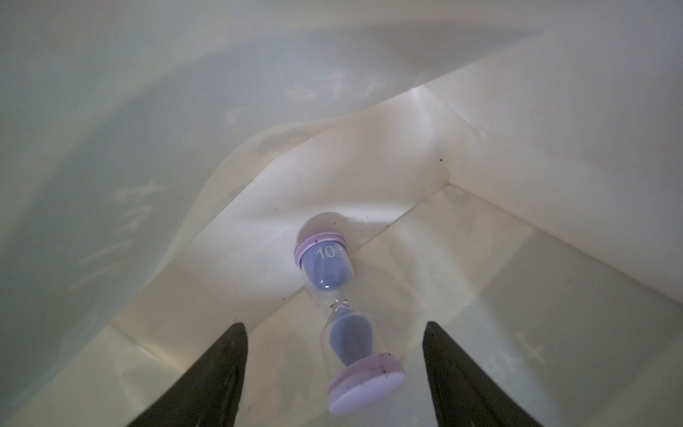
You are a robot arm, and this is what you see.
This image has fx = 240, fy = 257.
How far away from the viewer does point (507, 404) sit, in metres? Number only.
0.061

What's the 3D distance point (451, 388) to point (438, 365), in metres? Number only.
0.009

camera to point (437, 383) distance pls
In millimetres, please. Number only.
83

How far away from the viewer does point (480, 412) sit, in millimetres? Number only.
61

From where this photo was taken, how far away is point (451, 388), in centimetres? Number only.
7.3

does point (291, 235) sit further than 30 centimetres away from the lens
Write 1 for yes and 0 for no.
0

